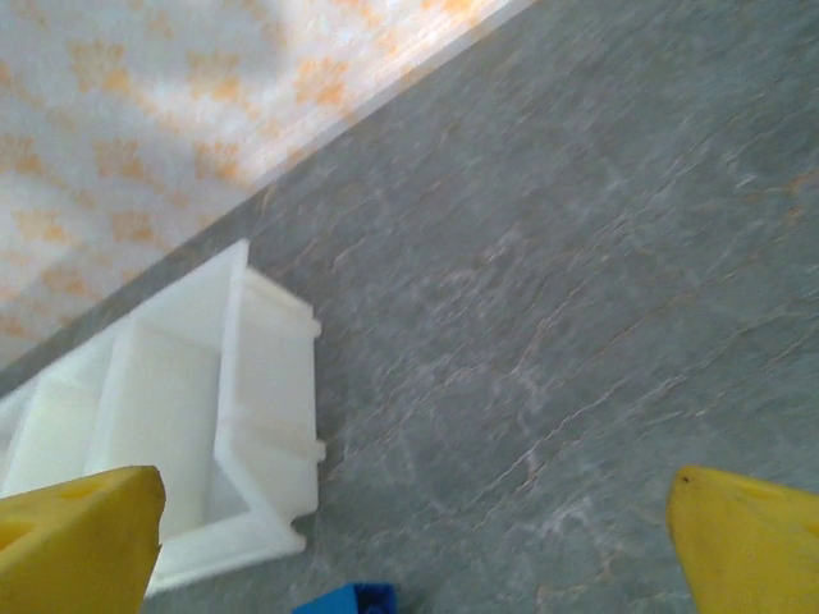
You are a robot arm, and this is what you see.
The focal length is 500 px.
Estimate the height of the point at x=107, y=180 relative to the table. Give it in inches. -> 3.6
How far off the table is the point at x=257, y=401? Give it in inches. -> 2.3
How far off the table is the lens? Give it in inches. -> 9.1
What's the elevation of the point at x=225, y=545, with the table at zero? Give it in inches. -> 1.5
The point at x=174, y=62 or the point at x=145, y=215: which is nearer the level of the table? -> point at x=145, y=215
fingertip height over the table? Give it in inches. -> 5.9
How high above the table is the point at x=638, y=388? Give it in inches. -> 0.0
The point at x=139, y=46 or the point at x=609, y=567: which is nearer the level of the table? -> point at x=609, y=567
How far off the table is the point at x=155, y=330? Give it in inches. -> 2.6
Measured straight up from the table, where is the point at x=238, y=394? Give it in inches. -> 2.9
